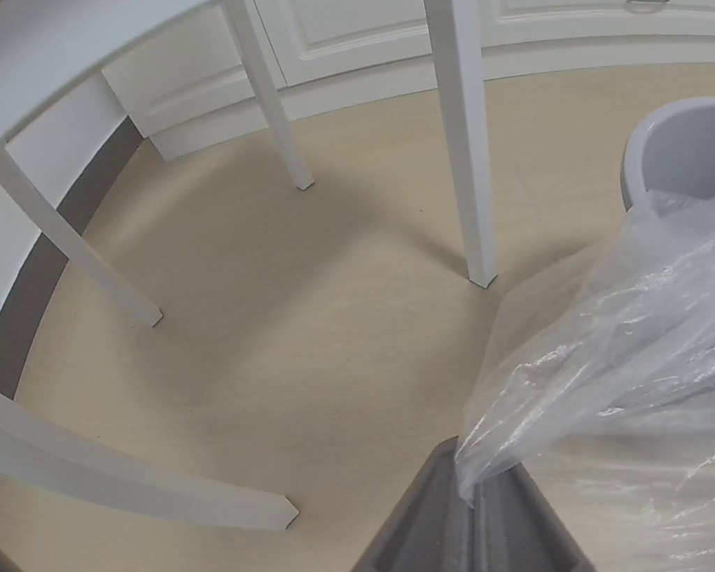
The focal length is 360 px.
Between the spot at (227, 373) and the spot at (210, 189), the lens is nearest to the spot at (227, 373).
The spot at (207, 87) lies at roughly 28.9 in from the camera.
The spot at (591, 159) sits 18.3 in from the camera.
